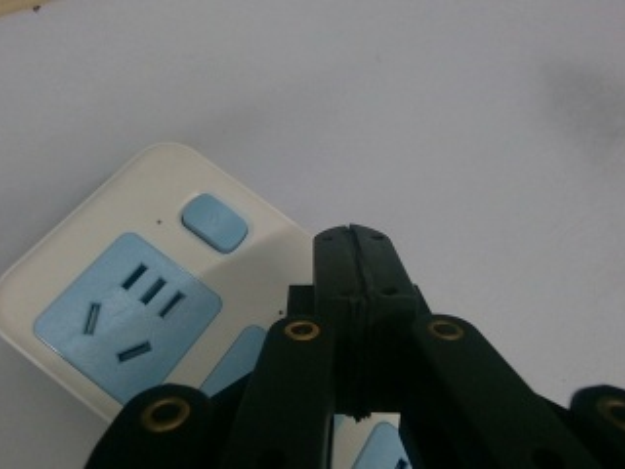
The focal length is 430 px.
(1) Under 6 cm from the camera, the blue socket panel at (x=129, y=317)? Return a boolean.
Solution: false
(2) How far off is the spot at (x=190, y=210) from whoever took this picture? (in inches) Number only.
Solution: 4.7
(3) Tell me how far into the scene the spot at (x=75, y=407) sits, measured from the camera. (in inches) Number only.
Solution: 4.8
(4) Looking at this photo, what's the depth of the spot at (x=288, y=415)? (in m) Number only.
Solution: 0.054
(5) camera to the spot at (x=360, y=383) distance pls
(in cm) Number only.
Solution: 8.2
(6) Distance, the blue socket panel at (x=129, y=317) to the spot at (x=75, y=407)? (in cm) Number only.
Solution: 4.1
